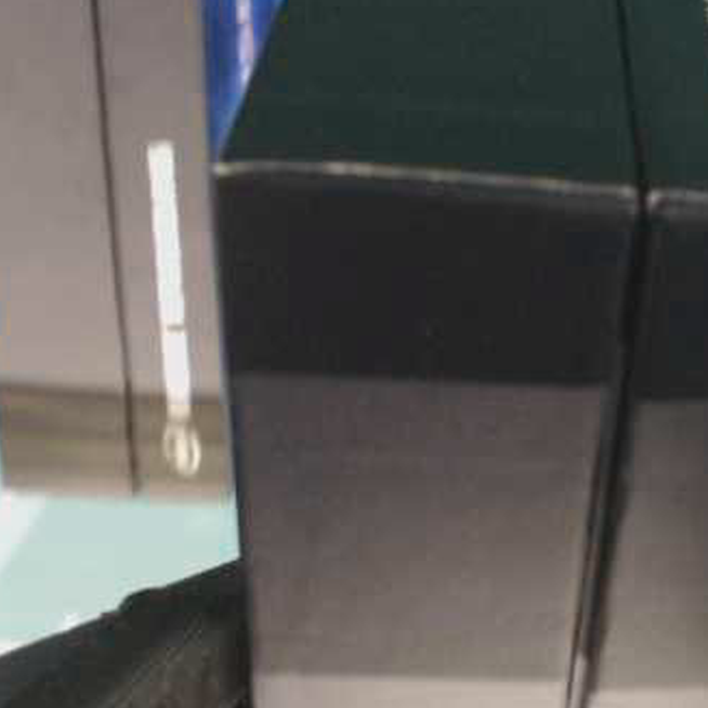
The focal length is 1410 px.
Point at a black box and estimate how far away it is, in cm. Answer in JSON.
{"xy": [427, 172], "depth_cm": 9.3}
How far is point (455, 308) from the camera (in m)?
0.100
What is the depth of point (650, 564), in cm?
11.8
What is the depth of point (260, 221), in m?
0.094
